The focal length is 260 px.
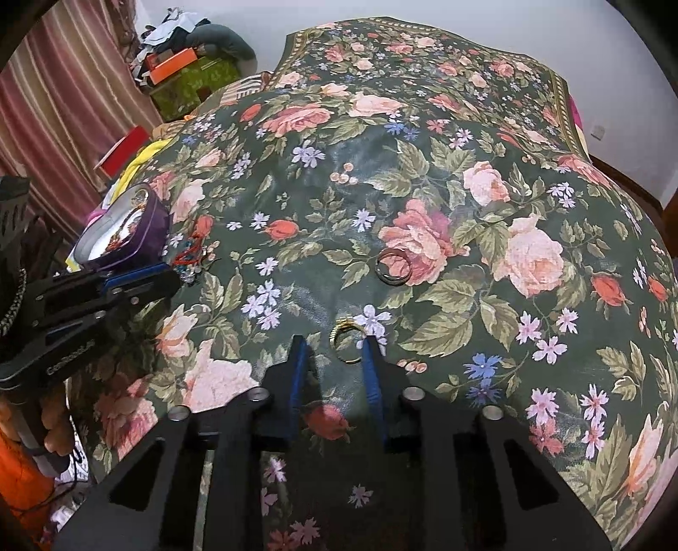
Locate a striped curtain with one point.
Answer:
(64, 106)

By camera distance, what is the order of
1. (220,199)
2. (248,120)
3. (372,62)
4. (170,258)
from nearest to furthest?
(170,258) → (220,199) → (248,120) → (372,62)

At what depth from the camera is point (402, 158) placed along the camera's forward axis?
0.165m

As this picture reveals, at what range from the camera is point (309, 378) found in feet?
0.402

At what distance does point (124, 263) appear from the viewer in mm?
147

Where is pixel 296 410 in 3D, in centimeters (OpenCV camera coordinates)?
(-1.0, 4.0, 7.3)

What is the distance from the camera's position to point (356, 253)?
0.157 meters

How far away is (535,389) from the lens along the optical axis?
0.066m

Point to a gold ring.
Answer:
[347, 343]

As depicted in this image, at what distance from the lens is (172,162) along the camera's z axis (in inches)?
10.02

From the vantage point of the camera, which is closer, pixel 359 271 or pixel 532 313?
pixel 532 313

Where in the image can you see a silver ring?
[393, 265]

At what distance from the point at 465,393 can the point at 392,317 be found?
0.188ft

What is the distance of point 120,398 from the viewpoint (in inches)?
4.58

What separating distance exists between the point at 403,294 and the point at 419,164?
9.4 centimetres

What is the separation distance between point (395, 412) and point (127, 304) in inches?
5.87

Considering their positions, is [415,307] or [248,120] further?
[248,120]

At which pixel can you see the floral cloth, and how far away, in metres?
(466, 148), 0.155 metres

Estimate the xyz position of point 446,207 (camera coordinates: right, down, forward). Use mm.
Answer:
(74, -47, 152)

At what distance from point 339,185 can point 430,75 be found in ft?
1.383

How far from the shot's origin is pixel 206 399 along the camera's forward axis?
118 mm
